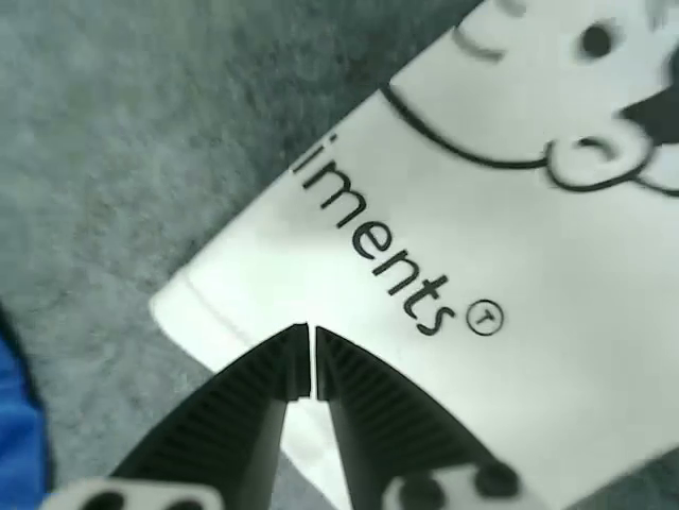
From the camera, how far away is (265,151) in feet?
0.528

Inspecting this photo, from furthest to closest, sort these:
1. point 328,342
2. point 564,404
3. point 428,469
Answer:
point 564,404, point 328,342, point 428,469

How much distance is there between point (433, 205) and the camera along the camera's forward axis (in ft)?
0.521

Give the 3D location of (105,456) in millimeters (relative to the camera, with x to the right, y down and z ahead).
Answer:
(-96, 88, 206)

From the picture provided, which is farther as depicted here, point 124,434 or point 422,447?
point 124,434

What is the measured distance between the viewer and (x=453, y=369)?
0.570ft

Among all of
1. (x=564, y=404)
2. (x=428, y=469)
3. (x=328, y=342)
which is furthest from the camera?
(x=564, y=404)

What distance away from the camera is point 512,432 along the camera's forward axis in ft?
0.590

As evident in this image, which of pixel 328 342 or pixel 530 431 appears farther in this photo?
pixel 530 431

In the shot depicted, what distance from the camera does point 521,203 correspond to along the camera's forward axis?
0.512 ft

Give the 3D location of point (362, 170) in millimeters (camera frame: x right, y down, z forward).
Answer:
(10, -26, 157)

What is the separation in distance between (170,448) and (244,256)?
0.286ft

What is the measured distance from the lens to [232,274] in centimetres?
17.0

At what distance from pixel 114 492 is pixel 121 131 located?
4.81 inches

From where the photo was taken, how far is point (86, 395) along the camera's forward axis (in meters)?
0.197

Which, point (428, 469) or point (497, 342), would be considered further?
point (497, 342)

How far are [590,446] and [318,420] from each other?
10.2 centimetres

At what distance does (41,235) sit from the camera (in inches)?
6.85

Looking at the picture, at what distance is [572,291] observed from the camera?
6.40 inches

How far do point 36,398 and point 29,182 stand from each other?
91mm

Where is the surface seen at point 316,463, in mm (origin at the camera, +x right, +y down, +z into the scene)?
(-5, 82, 186)

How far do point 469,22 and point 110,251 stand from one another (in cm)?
14.1

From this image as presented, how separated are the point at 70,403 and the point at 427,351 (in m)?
0.146
